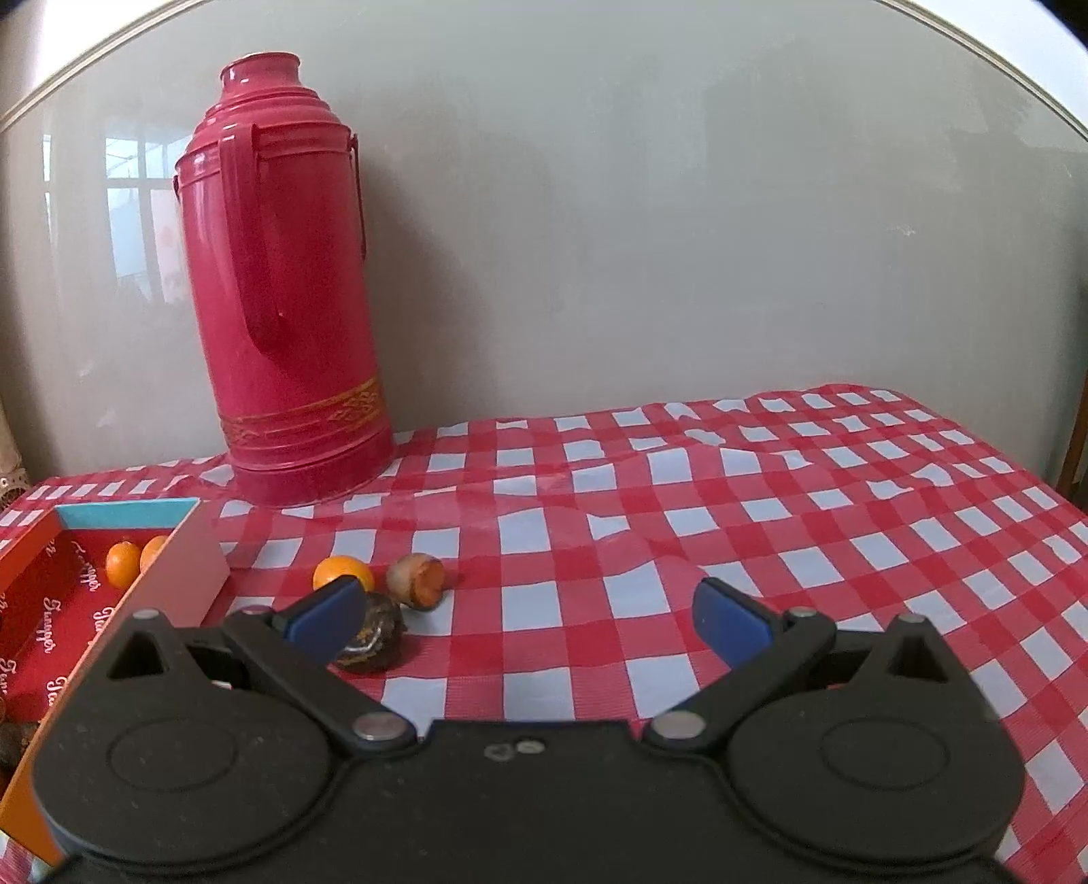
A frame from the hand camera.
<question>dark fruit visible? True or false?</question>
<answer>True</answer>
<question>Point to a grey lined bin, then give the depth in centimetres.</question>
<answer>The camera can't see the grey lined bin from here.</answer>
